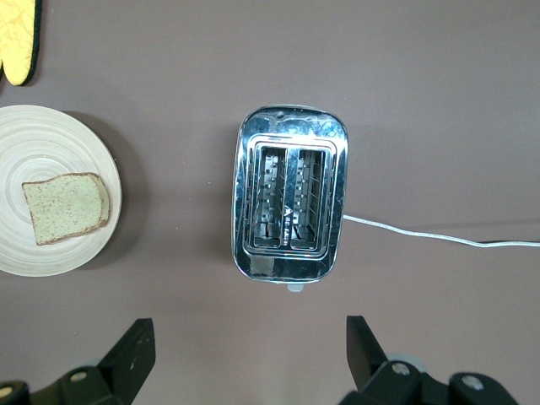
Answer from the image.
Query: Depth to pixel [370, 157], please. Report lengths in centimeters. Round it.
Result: 62 cm
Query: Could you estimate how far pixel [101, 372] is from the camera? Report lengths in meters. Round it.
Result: 0.11 m
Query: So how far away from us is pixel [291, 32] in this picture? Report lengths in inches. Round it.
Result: 23 in
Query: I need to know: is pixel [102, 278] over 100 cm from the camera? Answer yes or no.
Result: no
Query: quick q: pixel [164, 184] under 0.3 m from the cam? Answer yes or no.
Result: no
